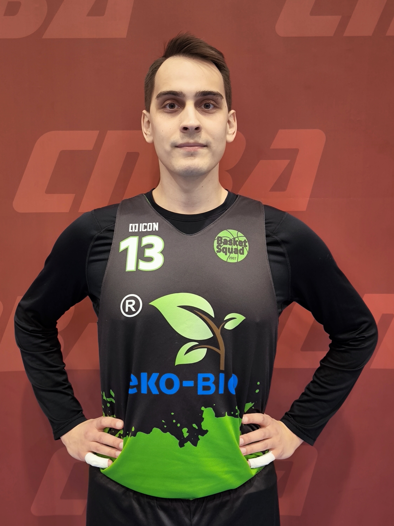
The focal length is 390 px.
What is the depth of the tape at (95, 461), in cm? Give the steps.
Edge pixels: (84, 456), (108, 465)
Actual size: about 5.7 cm
Size in pixels = sqrt((108 - 84)^2 + (465 - 456)^2) = 26 px
Depth = focal length * actual size / size in pixels = 390 * 5.7 / 26 = 85.5 cm
